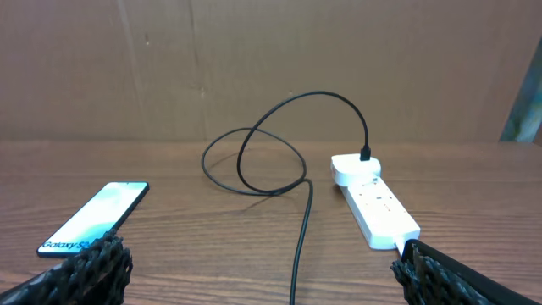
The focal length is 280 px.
Lateral offset, tool tip to the phone at (x=102, y=214) (inches)?
=> Should be 9.4 inches to the left.
How far is the phone at (x=102, y=214) in front of your fingers, counting only the direction they point (inches)?
=> Roughly 9.6 inches ahead of the tips.
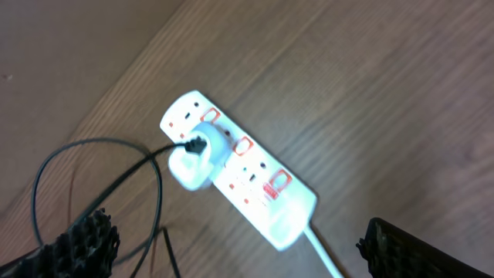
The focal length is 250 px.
Lateral offset, tool tip to the socket strip at (x=272, y=197) (inches)?
=> Should be 1.0 inches to the right.
How far is the socket strip at (x=272, y=197) in front of your fingers, counting only the direction they point (inches)?
=> Roughly 5.3 inches ahead of the tips.
